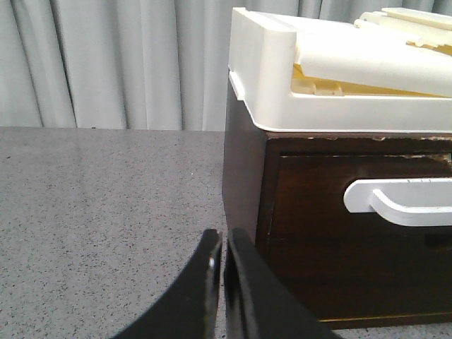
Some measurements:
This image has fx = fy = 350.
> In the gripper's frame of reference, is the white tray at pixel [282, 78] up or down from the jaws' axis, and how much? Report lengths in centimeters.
The up/down offset of the white tray at pixel [282, 78] from the tool axis, in the tool frame, is 3.7 cm up.
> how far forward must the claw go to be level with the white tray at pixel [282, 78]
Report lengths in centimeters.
14.9 cm along the approach axis.
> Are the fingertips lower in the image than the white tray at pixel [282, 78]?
Yes.
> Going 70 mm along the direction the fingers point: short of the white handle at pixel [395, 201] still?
Yes.
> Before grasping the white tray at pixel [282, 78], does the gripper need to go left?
No.
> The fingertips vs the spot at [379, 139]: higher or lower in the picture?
The fingertips are lower in the picture.
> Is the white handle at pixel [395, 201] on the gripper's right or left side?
From what I can see, right.
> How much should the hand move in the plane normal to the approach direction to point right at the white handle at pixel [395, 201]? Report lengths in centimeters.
Shift 13.4 cm to the right and 5.7 cm down.
